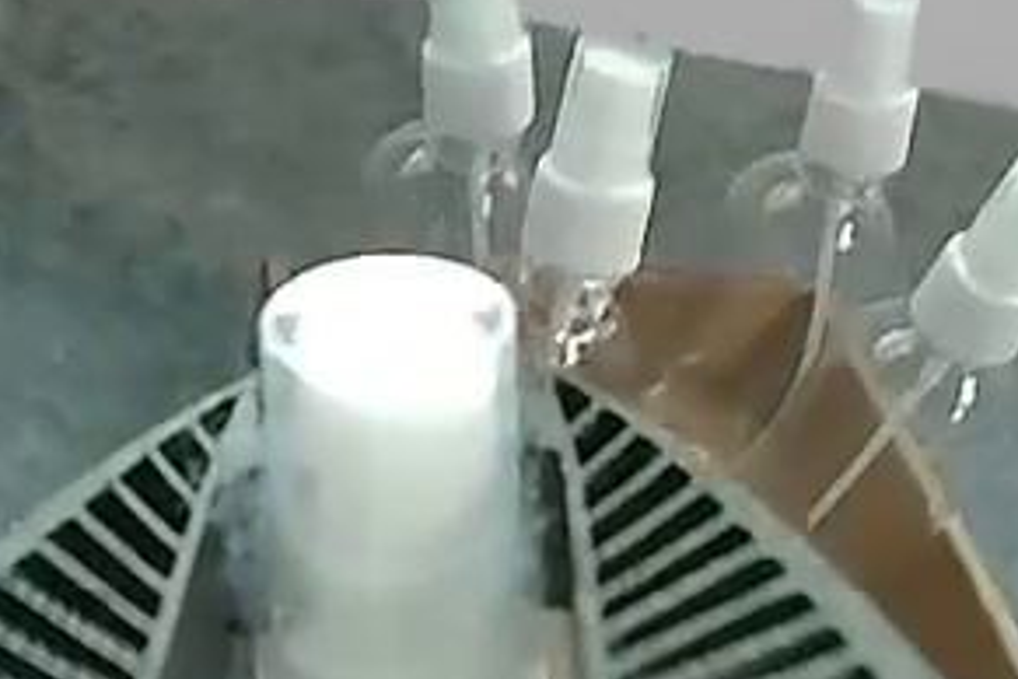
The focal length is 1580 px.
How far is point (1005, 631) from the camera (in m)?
0.339
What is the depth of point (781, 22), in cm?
55.3
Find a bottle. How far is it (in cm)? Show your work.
Position in the image: (589, 208)
Opposite edges: (530, 194), (649, 220)
Apparent size = √((649 − 530)² + (220 − 194)²) = 122 px
Actual size ≈ 2.3 cm
Depth = focal length × actual size ÷ apparent size = 1580 × 2.3 ÷ 122 = 29.8 cm
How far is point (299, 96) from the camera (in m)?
0.482
